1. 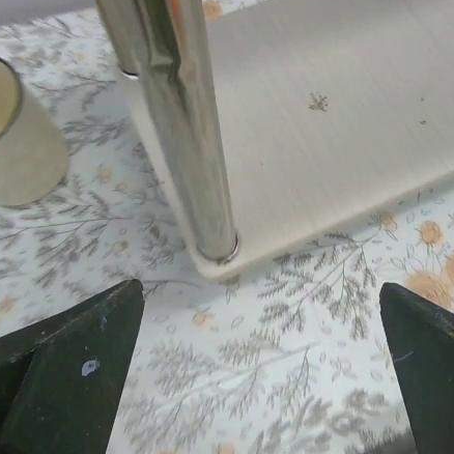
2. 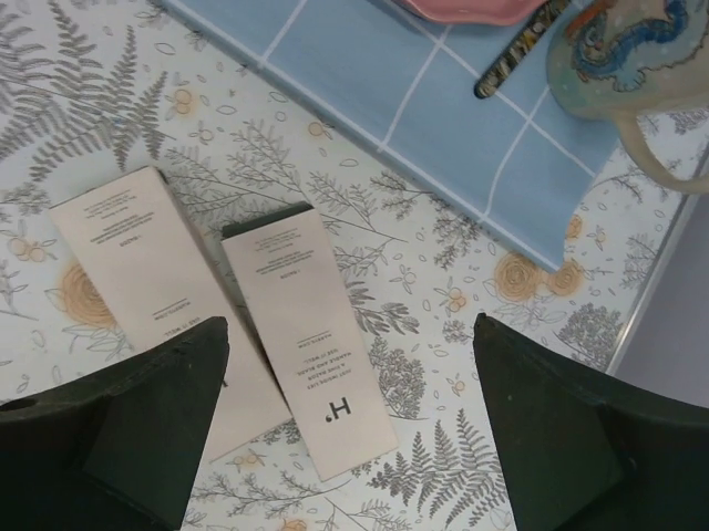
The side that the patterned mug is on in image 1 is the left.
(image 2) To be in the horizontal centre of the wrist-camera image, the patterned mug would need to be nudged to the left.
